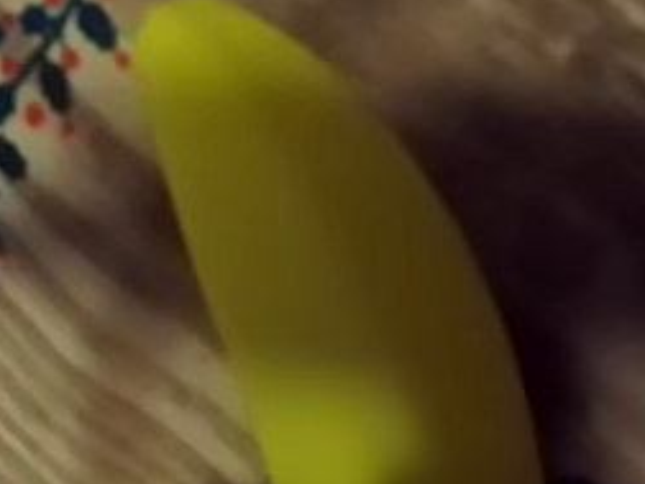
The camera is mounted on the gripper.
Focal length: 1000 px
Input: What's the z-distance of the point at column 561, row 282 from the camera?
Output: 14.1 centimetres
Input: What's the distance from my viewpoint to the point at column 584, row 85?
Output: 13.3 centimetres
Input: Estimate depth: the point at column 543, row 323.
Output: 14.3 centimetres
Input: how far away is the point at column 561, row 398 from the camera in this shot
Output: 14.5 centimetres
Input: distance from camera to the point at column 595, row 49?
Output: 13.1 centimetres
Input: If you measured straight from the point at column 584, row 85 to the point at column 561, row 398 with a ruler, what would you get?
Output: 4.7 centimetres
